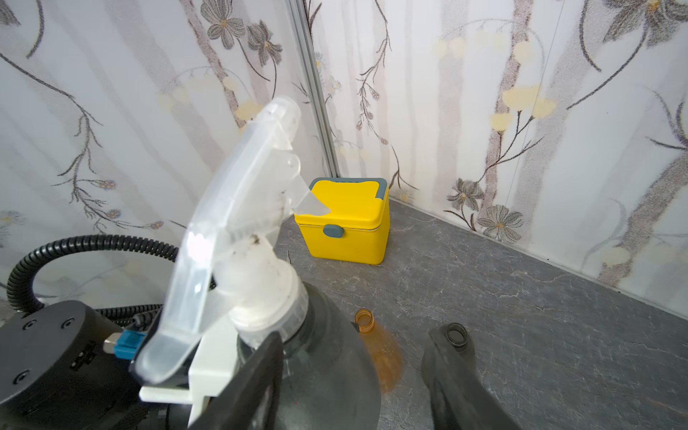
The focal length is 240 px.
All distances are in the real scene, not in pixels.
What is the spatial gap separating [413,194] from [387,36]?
0.399 metres

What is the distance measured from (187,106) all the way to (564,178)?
2.709 feet

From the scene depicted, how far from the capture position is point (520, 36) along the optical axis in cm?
41.3

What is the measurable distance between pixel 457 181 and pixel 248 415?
2.158 ft

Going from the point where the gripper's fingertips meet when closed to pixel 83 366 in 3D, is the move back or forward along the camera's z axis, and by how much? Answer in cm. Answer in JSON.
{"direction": "forward", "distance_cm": 4.7}

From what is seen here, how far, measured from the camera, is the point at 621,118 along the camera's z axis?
383 millimetres

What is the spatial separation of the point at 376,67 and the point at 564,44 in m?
0.373

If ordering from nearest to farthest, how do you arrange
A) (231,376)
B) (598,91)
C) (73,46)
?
(231,376)
(598,91)
(73,46)

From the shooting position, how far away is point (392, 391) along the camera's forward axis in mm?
420

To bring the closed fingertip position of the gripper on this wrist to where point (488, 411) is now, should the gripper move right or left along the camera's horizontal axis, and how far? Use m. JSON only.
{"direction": "right", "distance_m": 0.034}

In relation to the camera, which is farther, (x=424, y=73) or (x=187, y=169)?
(x=187, y=169)

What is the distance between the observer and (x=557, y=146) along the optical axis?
456mm

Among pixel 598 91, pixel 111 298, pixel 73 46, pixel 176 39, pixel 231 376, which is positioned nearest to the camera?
pixel 231 376

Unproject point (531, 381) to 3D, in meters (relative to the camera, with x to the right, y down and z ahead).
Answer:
(0.299, 0.265, 0.398)

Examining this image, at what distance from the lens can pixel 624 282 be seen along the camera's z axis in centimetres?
48.5

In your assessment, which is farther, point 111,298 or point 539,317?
point 111,298

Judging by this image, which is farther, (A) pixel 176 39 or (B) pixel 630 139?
(A) pixel 176 39

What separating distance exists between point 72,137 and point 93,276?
0.944 ft

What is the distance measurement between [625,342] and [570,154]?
0.316m

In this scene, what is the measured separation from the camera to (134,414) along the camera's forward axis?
164 mm

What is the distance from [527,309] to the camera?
1.570ft

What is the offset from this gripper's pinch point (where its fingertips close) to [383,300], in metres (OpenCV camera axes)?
(0.077, 0.141, 0.449)

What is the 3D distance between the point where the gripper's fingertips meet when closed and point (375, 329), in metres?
0.277

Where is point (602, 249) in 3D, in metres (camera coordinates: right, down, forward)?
(0.509, 0.076, 0.487)

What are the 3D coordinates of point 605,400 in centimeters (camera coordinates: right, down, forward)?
(38.8, 27.2, 36.7)

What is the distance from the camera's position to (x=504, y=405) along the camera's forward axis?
1.257 ft

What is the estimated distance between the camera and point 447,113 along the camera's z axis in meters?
0.565
